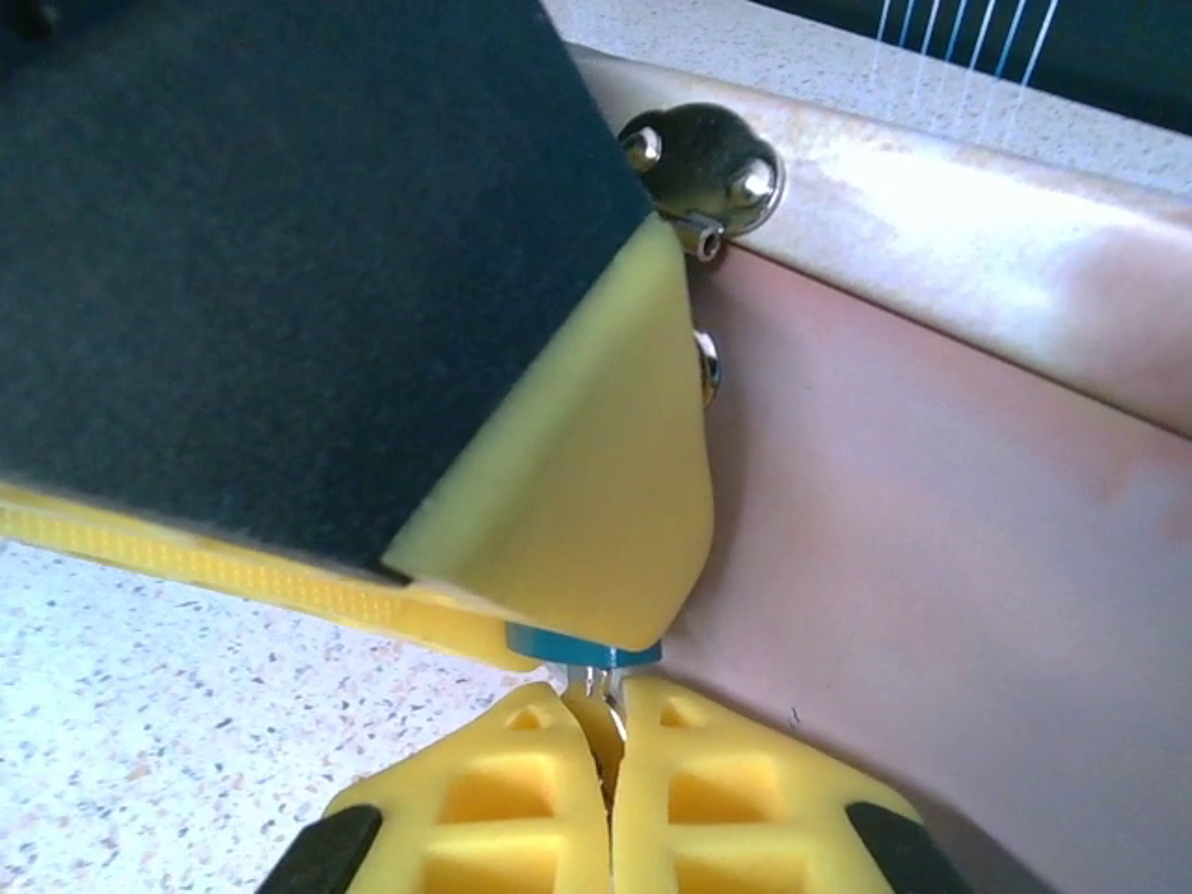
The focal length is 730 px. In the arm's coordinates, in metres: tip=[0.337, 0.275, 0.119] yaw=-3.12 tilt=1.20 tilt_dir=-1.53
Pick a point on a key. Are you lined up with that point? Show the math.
Key: at (600, 693)
Going straight down, the gripper lands at: (609, 725)
Error right in the picture ≈ -0.001 m
Error up in the picture ≈ -0.001 m
Picture right, in the arm's axes = (cos(yaw), sin(yaw)) = (cos(-3.12), sin(-3.12)) = (-1.000, -0.022)
Picture up, in the arm's axes = (-sin(yaw), cos(yaw)) = (0.022, -1.000)
Move = error right × picture right + error up × picture up = -0.001 × (-1.000, -0.022) + (-0.001) × (0.022, -1.000) = (0.001, 0.001) m
New position = tip + move = (0.337, 0.275) + (0.001, 0.001) = (0.338, 0.276) m
Distance to move = √(0.001² + 0.001²) = 0.001 m
Lined up (within 0.02 m)? 0.001 < 0.02, so yes
